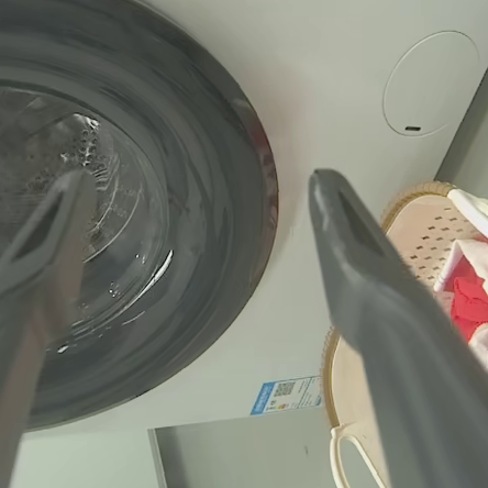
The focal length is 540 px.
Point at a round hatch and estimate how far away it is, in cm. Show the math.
Position in the image: (430, 84)
Endpoints: (405, 136), (459, 32)
Size in pixels = sqrt((459 - 405)^2 + (136 - 32)^2) = 117 px
Physical size ≈ 10.9 cm
Depth = focal length * physical size / size in pixels = 540 * 10.9 / 117 = 50.3 cm
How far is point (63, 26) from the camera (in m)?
0.374
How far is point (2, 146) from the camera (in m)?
0.480
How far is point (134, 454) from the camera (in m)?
1.277
